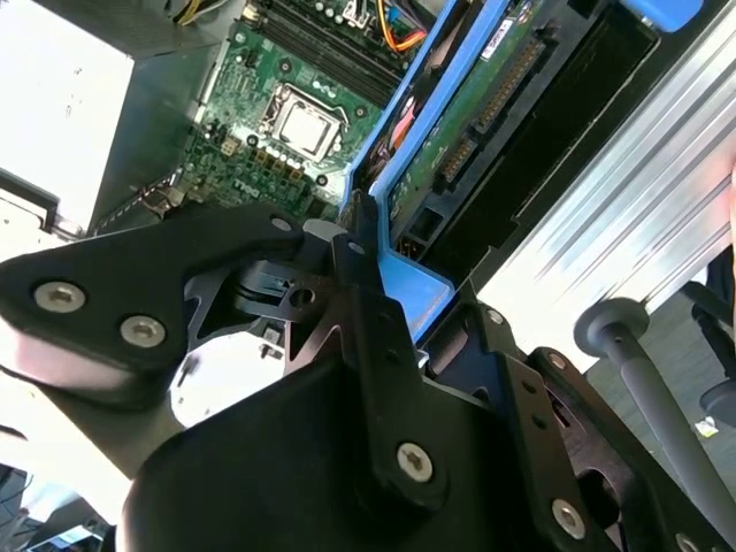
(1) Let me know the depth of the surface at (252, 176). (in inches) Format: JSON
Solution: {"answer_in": 17.2}
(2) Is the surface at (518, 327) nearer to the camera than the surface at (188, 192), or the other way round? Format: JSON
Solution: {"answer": "surface at (188, 192)"}
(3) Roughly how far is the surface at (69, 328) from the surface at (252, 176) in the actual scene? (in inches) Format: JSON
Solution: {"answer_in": 15.4}
